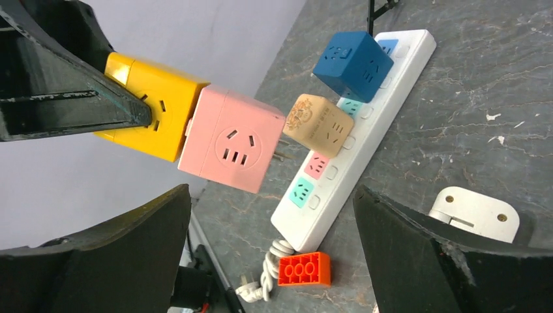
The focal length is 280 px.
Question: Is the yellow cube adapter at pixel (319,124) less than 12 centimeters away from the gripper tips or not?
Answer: Nope.

